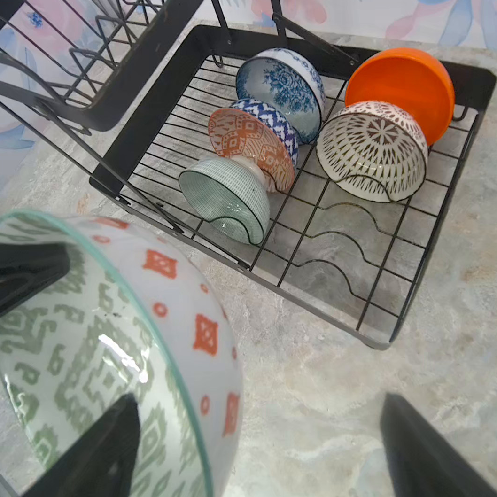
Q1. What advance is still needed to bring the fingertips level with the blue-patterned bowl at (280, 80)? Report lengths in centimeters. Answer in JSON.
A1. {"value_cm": 38.3}

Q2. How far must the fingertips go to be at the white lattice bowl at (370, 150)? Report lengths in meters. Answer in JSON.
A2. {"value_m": 0.327}

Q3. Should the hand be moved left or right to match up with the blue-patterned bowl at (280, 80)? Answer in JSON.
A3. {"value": "right"}

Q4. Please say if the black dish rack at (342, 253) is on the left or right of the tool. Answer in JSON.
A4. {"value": "right"}

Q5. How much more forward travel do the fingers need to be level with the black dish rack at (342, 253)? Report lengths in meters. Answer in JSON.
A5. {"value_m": 0.249}

